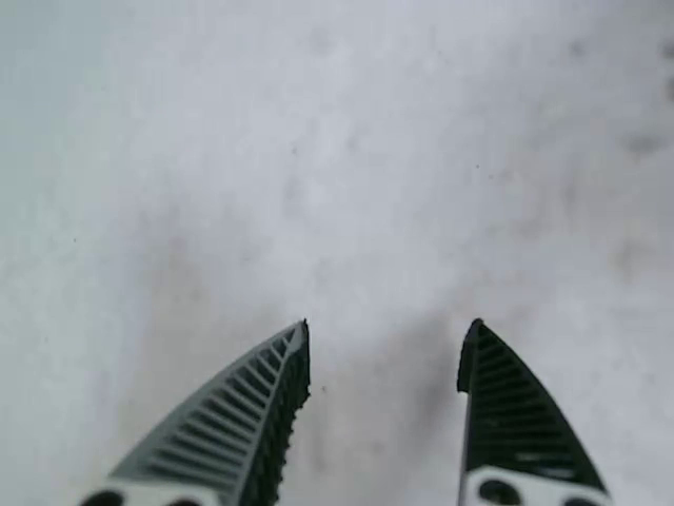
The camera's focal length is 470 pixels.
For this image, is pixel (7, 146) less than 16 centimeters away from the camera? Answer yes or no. no
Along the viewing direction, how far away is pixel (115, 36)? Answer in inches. I'd estimate 8.4 inches.
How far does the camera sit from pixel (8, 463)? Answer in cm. Depth: 19.4 centimeters.
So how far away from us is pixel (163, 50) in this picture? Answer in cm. Approximately 20.3 centimeters.
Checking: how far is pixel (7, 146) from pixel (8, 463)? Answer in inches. Around 5.6 inches.
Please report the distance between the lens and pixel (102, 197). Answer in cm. 20.1 centimeters, roughly.
